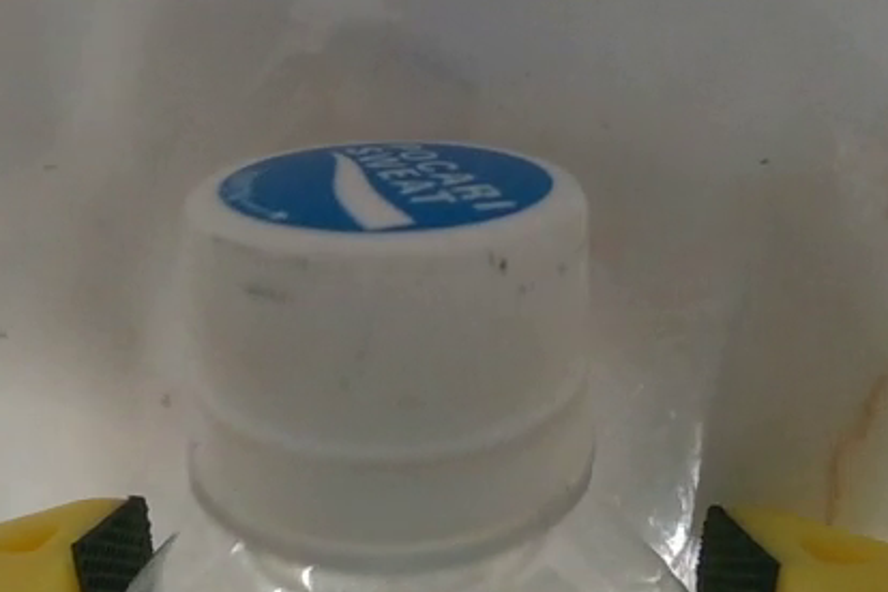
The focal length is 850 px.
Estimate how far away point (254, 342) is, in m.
0.065
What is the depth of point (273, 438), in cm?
6.7
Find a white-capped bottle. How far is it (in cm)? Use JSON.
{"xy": [393, 575], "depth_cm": 6.7}
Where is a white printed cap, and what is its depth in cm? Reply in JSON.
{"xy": [389, 290], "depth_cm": 6.2}
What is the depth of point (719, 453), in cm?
8.9
